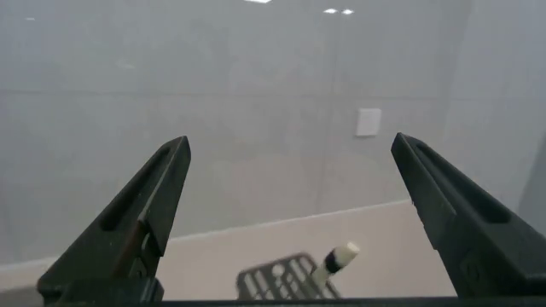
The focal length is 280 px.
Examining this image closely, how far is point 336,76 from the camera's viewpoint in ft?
2.447

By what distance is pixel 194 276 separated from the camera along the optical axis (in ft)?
1.948

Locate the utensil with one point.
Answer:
(342,255)

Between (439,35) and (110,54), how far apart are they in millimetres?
892

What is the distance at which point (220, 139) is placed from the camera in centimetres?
68.2

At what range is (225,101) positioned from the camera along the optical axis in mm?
656

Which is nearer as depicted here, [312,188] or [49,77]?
[49,77]

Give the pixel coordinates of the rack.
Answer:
(277, 281)

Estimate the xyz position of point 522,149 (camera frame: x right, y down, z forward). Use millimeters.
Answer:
(1128, -42, 1230)

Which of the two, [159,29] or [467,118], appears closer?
[159,29]

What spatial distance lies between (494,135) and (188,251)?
48.77 inches

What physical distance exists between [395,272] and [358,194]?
0.311 meters

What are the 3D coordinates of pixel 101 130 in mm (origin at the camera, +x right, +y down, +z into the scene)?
(-358, -60, 576)

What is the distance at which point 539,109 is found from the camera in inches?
46.06

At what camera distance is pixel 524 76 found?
1054 millimetres

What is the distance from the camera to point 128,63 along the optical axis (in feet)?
1.824

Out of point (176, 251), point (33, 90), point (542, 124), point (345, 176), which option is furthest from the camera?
point (542, 124)

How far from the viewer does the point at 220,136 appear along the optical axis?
26.73 inches

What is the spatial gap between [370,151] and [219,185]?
488 millimetres
